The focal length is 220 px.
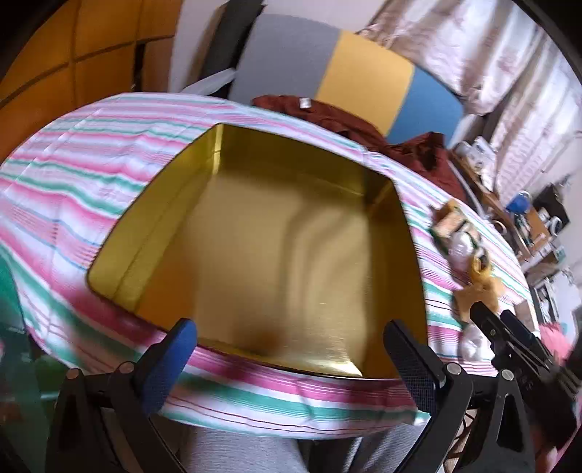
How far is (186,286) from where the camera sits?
181mm

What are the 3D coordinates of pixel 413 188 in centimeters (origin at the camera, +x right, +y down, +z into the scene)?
(28.3, -15.2, 43.9)

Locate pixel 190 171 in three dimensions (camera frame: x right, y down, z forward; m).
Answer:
(-0.123, -0.103, 0.246)

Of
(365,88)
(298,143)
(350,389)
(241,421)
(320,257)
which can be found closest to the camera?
(241,421)

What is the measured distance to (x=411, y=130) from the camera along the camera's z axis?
0.839 meters

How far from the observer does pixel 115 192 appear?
210mm

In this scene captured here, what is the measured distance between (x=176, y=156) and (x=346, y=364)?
26.8 cm

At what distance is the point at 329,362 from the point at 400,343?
109mm

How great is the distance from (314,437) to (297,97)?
3.412 feet

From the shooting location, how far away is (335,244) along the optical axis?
0.260 meters

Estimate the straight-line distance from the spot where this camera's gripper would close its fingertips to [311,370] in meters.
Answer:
0.078

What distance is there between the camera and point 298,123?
43.4 centimetres

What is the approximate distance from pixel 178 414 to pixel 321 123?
2.962 feet

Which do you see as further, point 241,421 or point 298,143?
point 298,143

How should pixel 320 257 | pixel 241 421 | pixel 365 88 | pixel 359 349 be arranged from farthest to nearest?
pixel 365 88
pixel 320 257
pixel 359 349
pixel 241 421

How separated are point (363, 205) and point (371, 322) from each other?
0.612ft

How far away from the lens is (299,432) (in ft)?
0.473

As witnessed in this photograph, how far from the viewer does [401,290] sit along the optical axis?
0.728 feet

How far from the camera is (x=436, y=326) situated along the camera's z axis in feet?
0.765

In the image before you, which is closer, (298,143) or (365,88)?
(298,143)

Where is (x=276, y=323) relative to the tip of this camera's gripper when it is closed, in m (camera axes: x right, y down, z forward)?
(-0.011, 0.025, 0.057)

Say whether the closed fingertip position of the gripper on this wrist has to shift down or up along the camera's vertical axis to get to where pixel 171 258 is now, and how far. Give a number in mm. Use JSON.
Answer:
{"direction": "up", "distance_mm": 31}

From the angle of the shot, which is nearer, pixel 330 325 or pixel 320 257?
pixel 330 325

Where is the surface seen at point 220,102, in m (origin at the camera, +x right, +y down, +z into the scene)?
(-0.159, -0.350, 0.409)

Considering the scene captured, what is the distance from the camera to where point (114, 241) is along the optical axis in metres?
0.136

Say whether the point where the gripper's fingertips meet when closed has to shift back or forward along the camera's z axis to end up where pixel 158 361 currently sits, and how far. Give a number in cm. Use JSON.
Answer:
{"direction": "back", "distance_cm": 6.3}

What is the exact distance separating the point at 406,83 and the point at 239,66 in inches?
29.59
